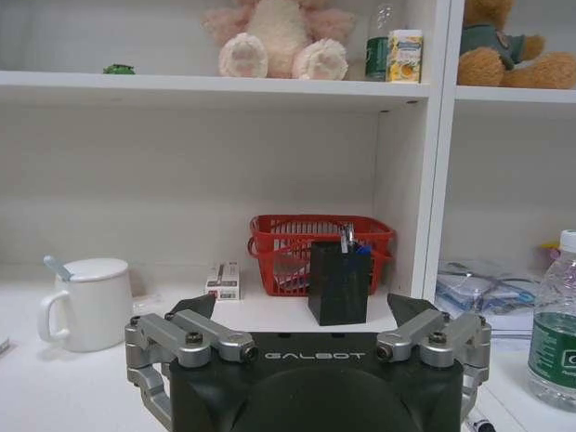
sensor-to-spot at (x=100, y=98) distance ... 23.3 inches.
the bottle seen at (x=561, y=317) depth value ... 14.0 inches.
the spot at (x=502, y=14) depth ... 24.5 inches.
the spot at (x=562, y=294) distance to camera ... 14.0 inches.
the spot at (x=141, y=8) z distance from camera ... 27.0 inches.
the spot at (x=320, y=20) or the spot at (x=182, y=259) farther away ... The spot at (x=182, y=259).
